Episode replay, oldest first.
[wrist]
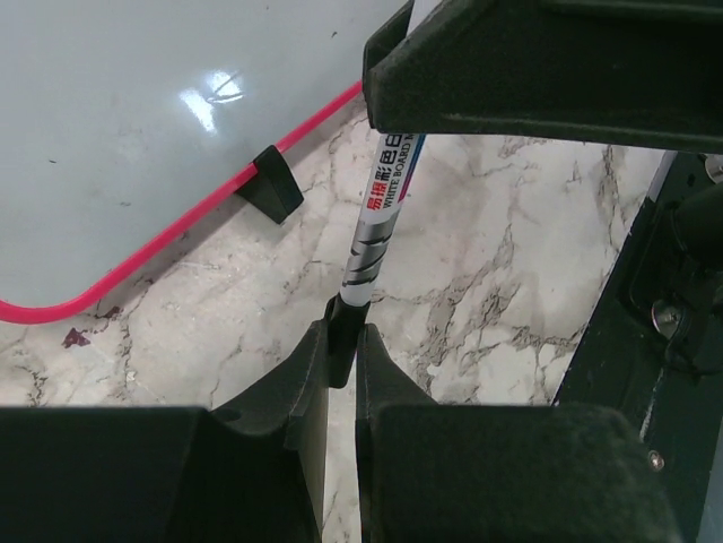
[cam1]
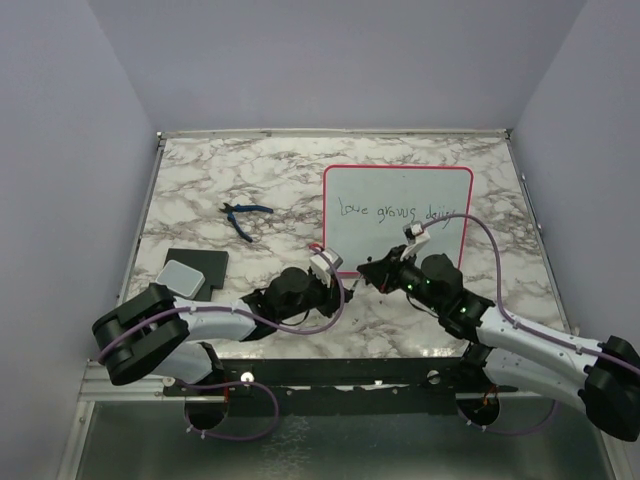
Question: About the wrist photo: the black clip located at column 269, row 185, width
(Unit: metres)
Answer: 0.024 m.

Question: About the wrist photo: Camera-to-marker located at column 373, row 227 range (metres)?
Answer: 0.122 m.

